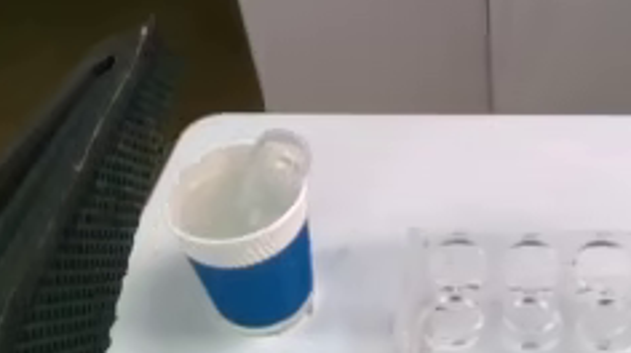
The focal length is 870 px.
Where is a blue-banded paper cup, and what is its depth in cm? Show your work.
Pixel: (236, 207)
Opposite edges: (238, 146), (242, 330)
Span in pixels = √((242 - 238)² + (330 - 146)²) = 184 px
Actual span ≈ 10.3 cm
Distance from the camera = focal length · actual span / span in pixels = 870 · 10.3 / 184 = 48.7 cm
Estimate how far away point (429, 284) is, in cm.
43.0
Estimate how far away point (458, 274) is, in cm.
43.6
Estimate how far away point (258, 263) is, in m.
0.451
